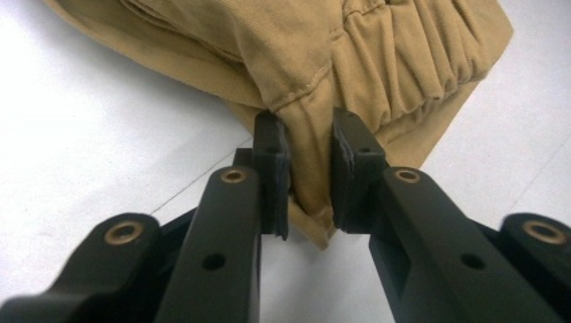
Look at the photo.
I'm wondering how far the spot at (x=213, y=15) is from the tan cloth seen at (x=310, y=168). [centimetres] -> ~4.7 cm.
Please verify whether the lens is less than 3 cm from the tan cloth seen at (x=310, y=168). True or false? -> False.
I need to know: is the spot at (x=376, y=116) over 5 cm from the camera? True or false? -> True.
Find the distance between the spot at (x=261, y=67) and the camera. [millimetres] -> ~68 mm.
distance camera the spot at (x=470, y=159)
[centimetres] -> ~12.3 cm.
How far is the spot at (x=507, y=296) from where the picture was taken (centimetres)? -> ~3.7 cm.
